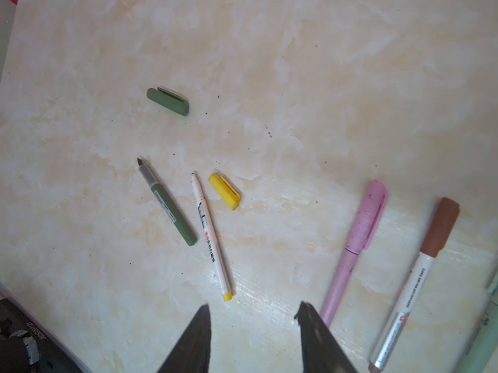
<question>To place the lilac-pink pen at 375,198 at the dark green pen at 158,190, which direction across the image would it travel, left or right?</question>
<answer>left</answer>
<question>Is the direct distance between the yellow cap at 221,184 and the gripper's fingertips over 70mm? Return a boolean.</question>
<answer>True</answer>
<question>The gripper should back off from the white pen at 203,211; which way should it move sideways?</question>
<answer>right</answer>
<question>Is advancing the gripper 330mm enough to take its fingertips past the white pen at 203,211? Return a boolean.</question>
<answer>True</answer>
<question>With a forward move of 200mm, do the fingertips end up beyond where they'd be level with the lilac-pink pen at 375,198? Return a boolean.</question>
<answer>True</answer>
